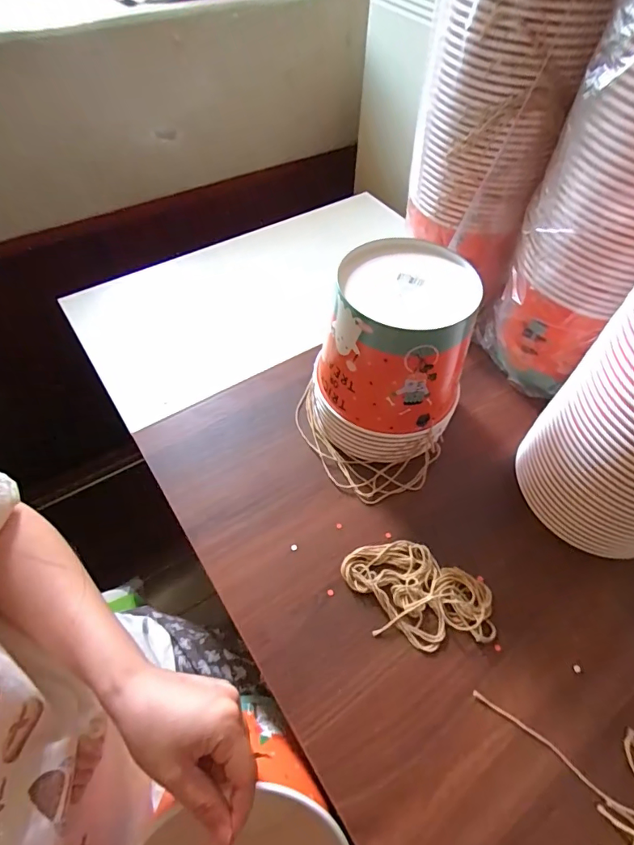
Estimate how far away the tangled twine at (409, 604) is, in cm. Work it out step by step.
Edge pixels: (349, 589), (490, 590)
Real size ~ 13.1 cm
Apparent size = sqrt((490 - 349)**2 + (590 - 589)**2) = 141 px
Focal length ~ 450 px
Depth = focal length * real size / apparent size = 450 * 13.1 / 141 = 41.8 cm
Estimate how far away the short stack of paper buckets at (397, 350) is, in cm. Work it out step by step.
Edge pixels: (418, 239), (364, 461)
Real size ~ 24.0 cm
Apparent size = sqrt((418 - 364)**2 + (461 - 239)**2) = 228 px
Depth = focal length * real size / apparent size = 450 * 24.0 / 228 = 47.4 cm
